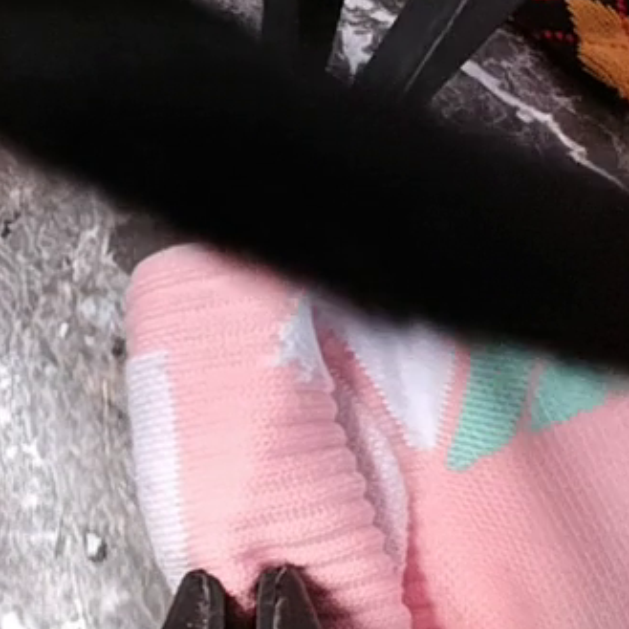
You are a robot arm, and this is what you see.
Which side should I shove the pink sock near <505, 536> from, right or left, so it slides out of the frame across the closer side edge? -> Left
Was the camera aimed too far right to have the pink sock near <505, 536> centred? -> No
